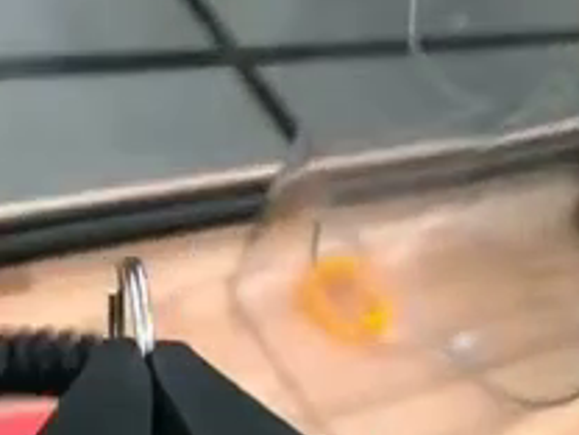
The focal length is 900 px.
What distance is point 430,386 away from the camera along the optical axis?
53.3 cm

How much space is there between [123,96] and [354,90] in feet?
2.210

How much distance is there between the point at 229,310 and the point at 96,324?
0.267 ft

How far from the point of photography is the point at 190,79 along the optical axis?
210.6 centimetres

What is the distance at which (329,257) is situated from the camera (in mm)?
566

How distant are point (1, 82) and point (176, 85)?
0.426m

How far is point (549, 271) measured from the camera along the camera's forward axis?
2.177 feet

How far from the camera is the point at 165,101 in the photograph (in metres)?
2.007

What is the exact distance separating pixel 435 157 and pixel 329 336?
0.189 m

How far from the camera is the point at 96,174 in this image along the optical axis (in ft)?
5.760

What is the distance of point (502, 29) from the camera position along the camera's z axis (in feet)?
9.751

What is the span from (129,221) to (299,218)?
12.8 cm

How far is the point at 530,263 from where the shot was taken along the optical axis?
658 millimetres

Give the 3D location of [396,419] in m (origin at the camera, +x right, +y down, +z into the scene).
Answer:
(0.053, 0.107, 0.504)

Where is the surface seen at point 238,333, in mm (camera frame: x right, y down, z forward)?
(-29, 62, 491)

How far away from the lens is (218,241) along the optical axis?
53.0 centimetres

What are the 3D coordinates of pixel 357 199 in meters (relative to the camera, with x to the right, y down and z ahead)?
(0.041, -0.012, 0.618)
